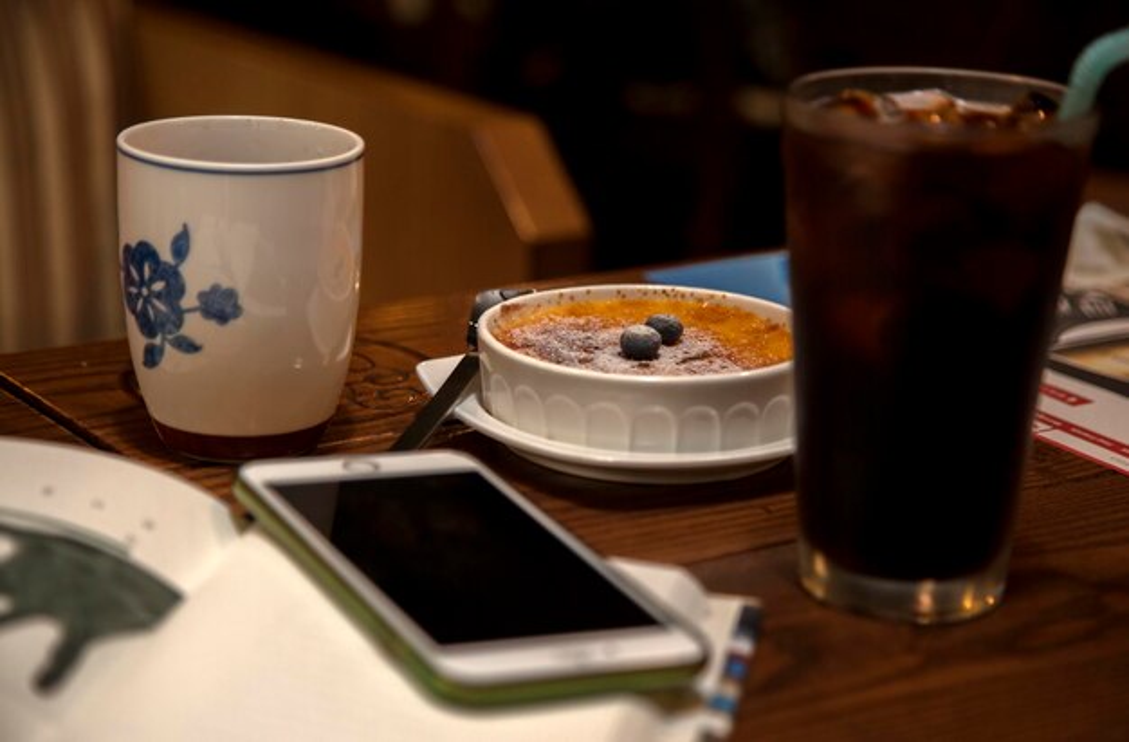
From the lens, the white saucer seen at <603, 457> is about 0.718 meters away.
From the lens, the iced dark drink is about 0.632 meters away.
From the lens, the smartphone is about 0.617 meters away.
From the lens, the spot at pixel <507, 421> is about 0.749 meters away.
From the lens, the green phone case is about 0.576 meters away.
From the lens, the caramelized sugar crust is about 0.803 meters away.
